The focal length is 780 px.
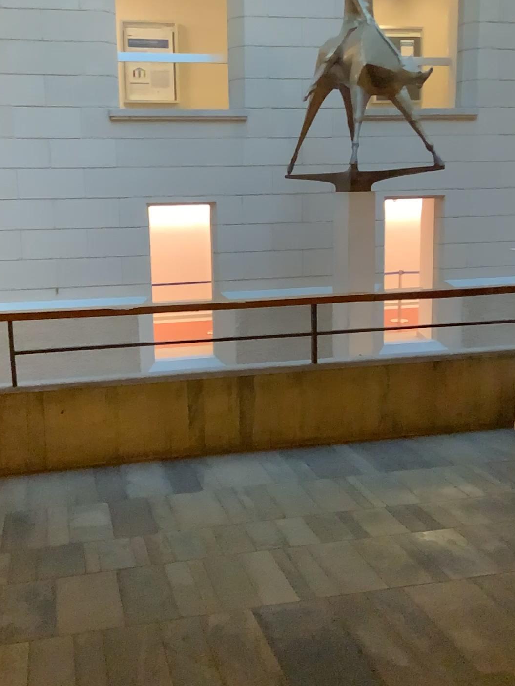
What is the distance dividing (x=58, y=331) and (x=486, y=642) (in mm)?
2894

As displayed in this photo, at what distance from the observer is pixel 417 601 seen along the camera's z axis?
3.00 meters

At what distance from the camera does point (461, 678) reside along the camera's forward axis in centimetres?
254

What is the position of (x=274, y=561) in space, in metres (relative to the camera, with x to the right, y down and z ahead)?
(0.07, 0.93, 3.34)

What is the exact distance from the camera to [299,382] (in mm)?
4907

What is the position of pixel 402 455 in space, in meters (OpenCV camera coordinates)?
(0.87, 0.67, 4.71)

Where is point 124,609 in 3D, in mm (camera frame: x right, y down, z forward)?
(-503, 1005, 2954)

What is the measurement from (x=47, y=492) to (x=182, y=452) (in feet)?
2.94

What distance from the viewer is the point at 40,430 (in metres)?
4.48

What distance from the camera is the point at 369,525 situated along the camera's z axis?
3700mm

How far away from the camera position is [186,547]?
3.48m

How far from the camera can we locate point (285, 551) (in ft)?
11.3

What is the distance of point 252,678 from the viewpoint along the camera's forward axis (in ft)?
8.30

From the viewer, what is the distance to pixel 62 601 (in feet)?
9.86
